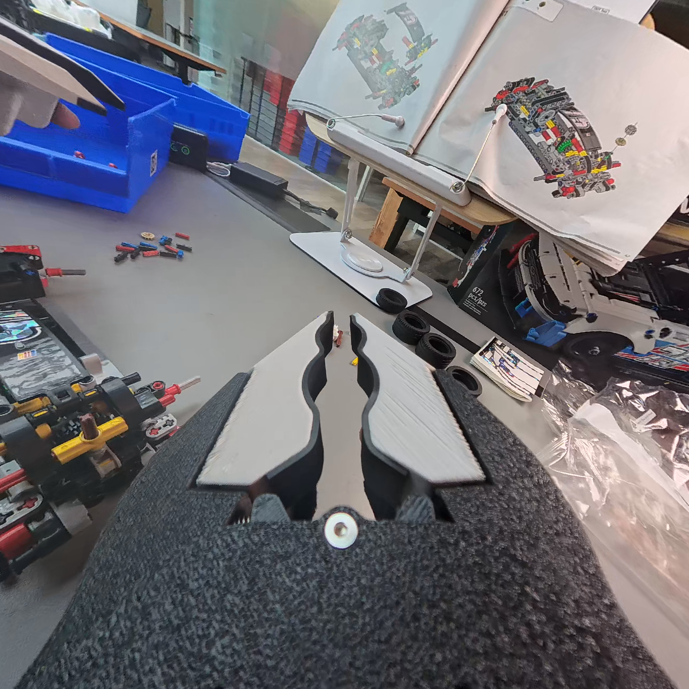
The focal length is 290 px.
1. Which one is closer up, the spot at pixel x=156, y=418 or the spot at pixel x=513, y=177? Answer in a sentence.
Depth-wise, of the spot at pixel x=156, y=418 and the spot at pixel x=513, y=177, the nearer is the spot at pixel x=156, y=418.
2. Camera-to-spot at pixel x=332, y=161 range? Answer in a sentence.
The distance from the camera to the spot at pixel x=332, y=161 is 4554 mm.
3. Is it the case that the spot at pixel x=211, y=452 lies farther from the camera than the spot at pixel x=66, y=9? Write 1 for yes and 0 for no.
0
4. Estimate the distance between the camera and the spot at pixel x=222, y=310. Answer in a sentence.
In this image, the depth of the spot at pixel x=222, y=310 is roughly 282 mm.
